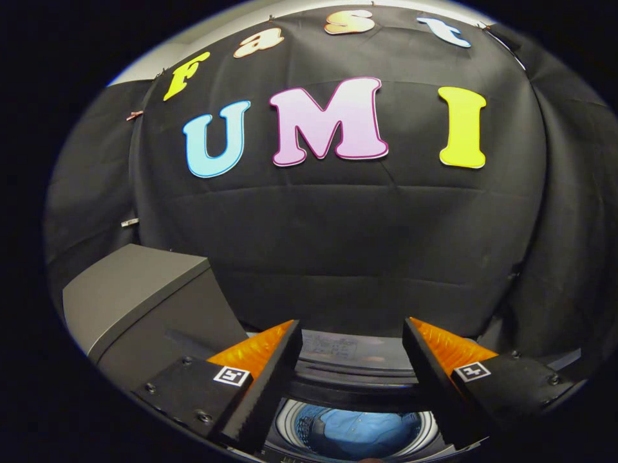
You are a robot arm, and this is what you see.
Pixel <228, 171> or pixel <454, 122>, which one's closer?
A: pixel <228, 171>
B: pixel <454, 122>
B
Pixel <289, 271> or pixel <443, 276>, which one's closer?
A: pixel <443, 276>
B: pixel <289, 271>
A
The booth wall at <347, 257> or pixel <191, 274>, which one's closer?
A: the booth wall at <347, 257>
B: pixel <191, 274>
B
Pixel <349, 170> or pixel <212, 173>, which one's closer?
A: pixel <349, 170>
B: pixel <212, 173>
A
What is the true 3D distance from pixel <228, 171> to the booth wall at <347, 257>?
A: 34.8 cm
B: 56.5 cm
B
